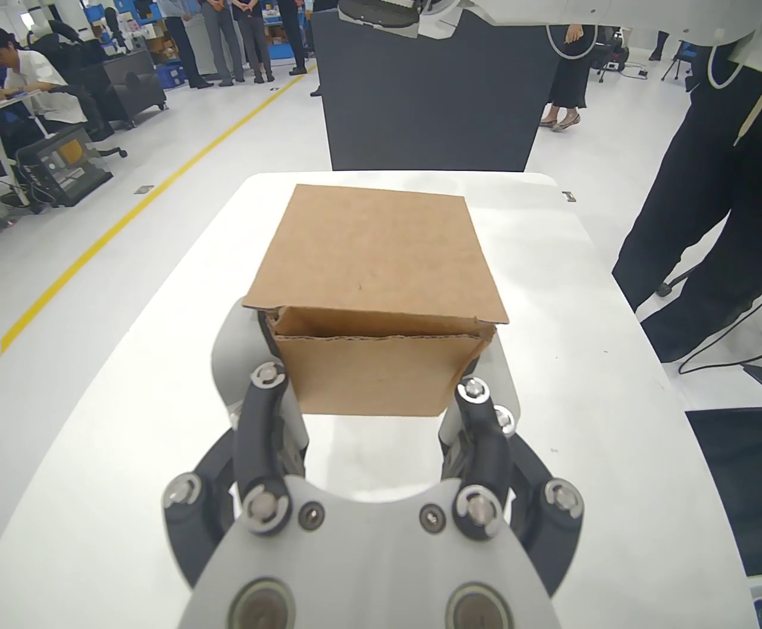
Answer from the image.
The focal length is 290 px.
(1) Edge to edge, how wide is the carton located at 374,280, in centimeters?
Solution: 8 centimeters wide.
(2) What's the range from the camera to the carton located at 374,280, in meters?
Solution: The camera is 0.09 meters from the carton located at 374,280.
